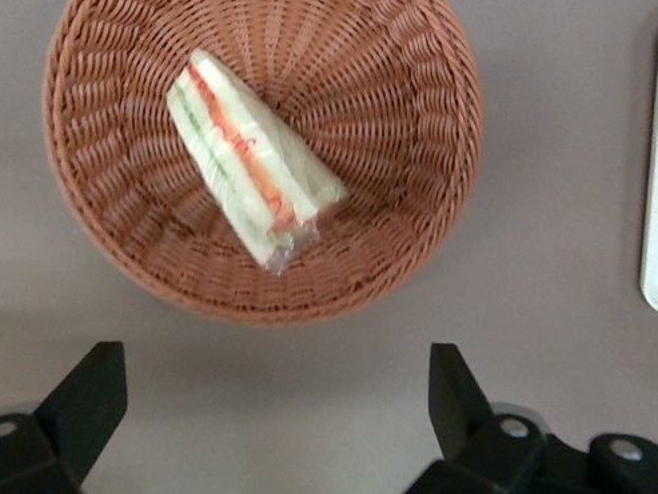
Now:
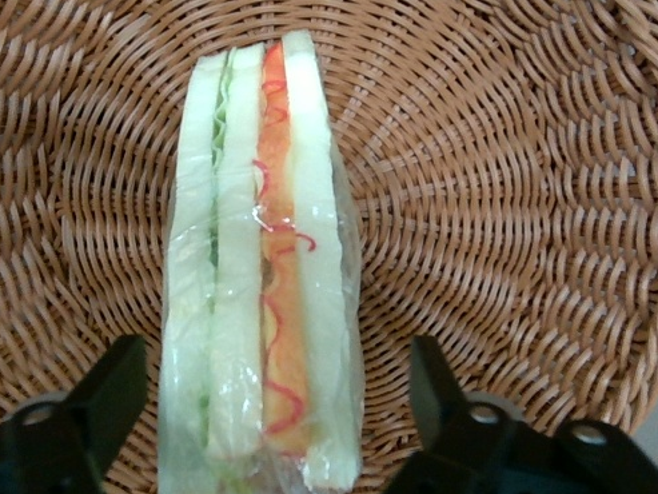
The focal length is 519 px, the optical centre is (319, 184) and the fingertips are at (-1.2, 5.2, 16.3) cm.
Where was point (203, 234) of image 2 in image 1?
[214, 166]
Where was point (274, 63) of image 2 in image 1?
[195, 74]
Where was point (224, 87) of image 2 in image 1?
[183, 101]
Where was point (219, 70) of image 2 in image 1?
[176, 93]
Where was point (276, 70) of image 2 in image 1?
[198, 76]
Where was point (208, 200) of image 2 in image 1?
[208, 152]
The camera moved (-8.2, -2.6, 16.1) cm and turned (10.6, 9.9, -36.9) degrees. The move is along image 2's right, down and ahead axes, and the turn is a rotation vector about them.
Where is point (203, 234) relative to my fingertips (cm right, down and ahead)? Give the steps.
Match in image 1: (214, 166)
Lens distortion: small
Corrected for the turn = (214, 166) rotated by (-10.6, -9.9, 36.9) degrees = (126, 166)
Shift in x = 126 - 203 = -77 px
Pixels from centre = 126 - 319 = -193 px
Depth = (focal length * move right - pixels from centre * move ahead) / shift = (519 * (-8.2) - (-193) * 16.1) / (-77) = (-4255.8 - (-3107.3)) / (-77) = -1148.5 / (-77) = 14.9 cm
Right of the camera = (x - centre x) * depth / focal length = (203 - 319) * 14.9 / 519 = -3.3 cm
Down from the camera = (y - centre y) * depth / focal length = (234 - 184) * 14.9 / 519 = 1.4 cm
Offset = (right, down, depth) - fingertips = (-3.3, 1.4, 14.9) - (-1.2, 5.2, 16.3) = (-2.1, -3.8, -1.4) cm
Is that point where the fingertips would close? no
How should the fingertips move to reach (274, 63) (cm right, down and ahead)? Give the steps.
Match in image 1: (195, 74)
Lens distortion: small
Corrected for the turn = (195, 74) rotated by (-10.6, -9.9, 36.9) degrees = (172, 82)
Shift in x = 172 - 274 = -102 px
Pixels from centre = 172 - 319 = -147 px
Depth = (focal length * move right - pixels from centre * move ahead) / shift = (519 * (-8.2) - (-147) * 16.1) / (-102) = (-4255.8 - (-2366.7)) / (-102) = -1889.1 / (-102) = 18.5 cm
Right of the camera = (x - centre x) * depth / focal length = (274 - 319) * 18.5 / 519 = -1.6 cm
Down from the camera = (y - centre y) * depth / focal length = (63 - 184) * 18.5 / 519 = -4.3 cm
Offset = (right, down, depth) - fingertips = (-1.6, -4.3, 18.5) - (-1.2, 5.2, 16.3) = (-0.4, -9.5, 2.2) cm
Is that point where the fingertips would close? no
